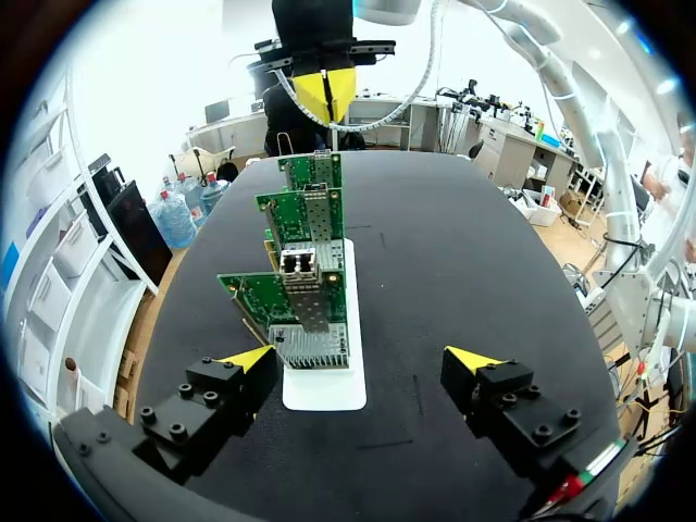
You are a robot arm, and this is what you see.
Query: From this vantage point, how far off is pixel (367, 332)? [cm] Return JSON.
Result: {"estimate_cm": 24.3}
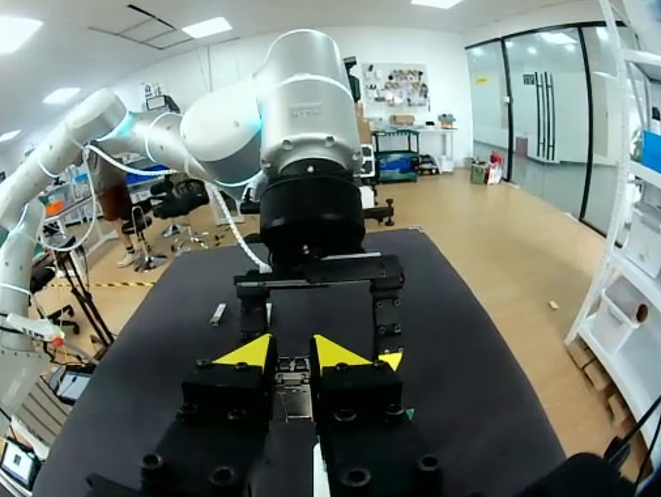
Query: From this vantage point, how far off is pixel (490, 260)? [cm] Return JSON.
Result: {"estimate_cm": 179.6}
